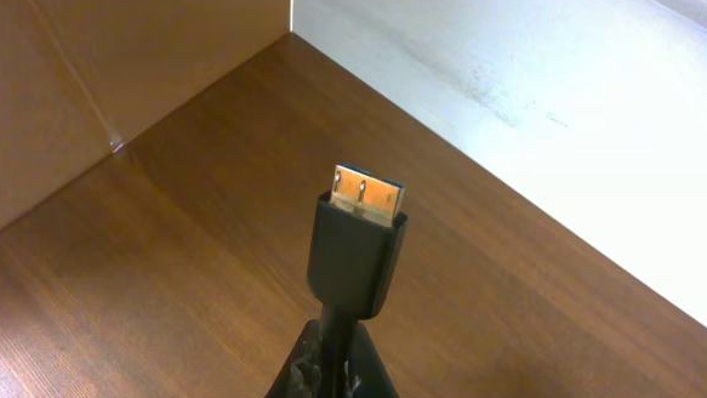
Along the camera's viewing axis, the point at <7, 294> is 0.51 m out.
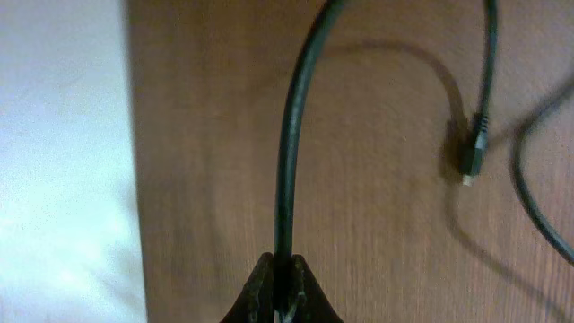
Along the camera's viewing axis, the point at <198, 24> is 0.26 m out.
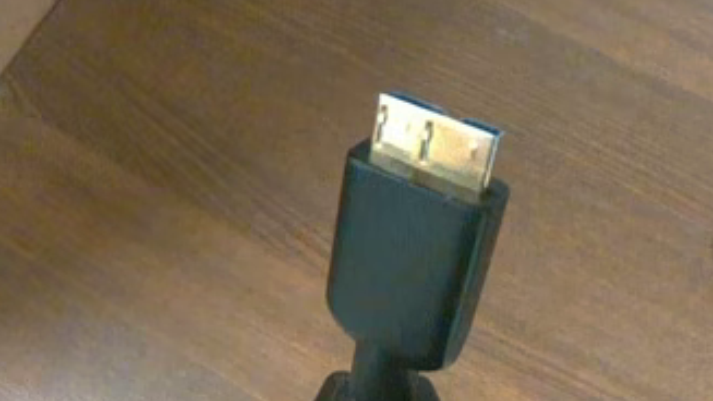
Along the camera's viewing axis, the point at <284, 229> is 0.57 m out.
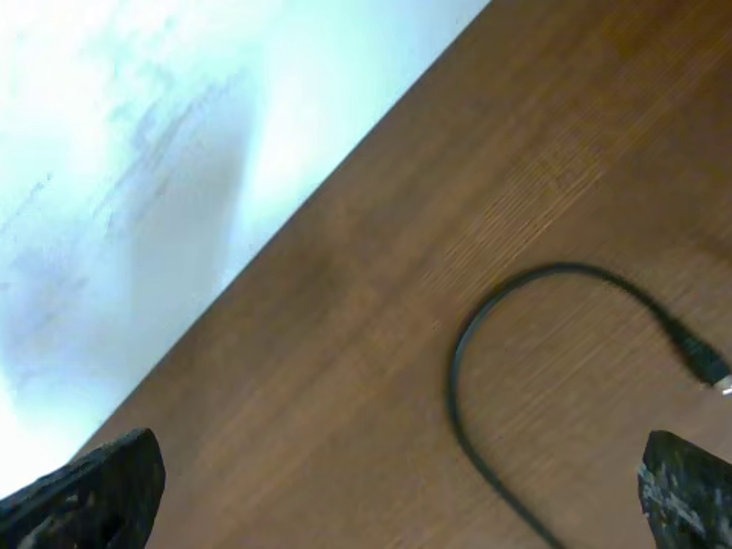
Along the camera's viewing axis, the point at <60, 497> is 0.07 m out.
